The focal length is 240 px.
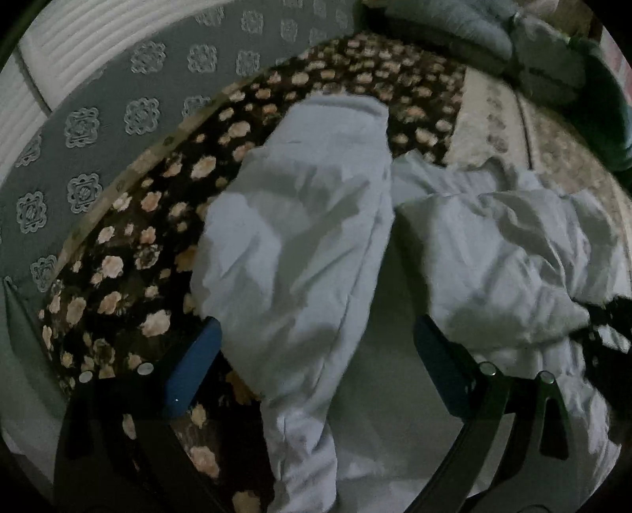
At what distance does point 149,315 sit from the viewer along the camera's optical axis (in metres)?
0.237

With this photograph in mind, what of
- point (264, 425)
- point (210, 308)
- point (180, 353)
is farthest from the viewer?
point (210, 308)

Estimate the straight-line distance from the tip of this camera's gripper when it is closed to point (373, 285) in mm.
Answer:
44

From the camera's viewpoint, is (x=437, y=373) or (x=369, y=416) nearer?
(x=437, y=373)

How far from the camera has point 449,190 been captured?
24.8 cm

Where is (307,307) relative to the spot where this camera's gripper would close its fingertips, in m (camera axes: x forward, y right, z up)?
(0.021, -0.005, 0.000)

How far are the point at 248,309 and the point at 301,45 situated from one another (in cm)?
71.6

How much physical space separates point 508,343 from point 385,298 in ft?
0.359

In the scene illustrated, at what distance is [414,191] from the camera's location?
0.241 m

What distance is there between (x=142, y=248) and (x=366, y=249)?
302 mm

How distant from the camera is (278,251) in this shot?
0.186 m

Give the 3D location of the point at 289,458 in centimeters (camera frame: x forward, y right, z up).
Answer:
(12.1, -1.8, -14.1)

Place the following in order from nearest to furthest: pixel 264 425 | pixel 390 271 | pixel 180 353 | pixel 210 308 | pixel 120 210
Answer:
1. pixel 180 353
2. pixel 264 425
3. pixel 210 308
4. pixel 390 271
5. pixel 120 210

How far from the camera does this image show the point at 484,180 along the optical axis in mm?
271

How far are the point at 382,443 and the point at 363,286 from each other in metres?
0.127

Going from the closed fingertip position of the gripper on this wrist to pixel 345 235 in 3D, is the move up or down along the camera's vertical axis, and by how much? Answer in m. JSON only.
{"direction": "up", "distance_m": 0.046}

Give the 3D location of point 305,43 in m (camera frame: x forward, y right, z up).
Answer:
(0.511, -0.030, 0.605)

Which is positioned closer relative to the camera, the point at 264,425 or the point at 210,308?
the point at 264,425

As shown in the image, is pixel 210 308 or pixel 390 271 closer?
pixel 210 308

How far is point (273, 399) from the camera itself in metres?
0.136

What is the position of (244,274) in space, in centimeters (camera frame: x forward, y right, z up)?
(17.6, -5.3, -1.7)

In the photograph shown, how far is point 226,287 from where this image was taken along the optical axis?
0.176 metres

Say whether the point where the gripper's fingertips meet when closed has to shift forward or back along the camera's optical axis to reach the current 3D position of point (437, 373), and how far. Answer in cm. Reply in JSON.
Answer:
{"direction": "back", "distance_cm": 4.9}

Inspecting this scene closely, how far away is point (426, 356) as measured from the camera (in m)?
0.093

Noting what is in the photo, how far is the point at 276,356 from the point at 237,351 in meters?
0.035

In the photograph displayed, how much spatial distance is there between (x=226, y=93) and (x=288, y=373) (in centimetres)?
53.2

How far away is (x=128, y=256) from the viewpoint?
0.272 metres
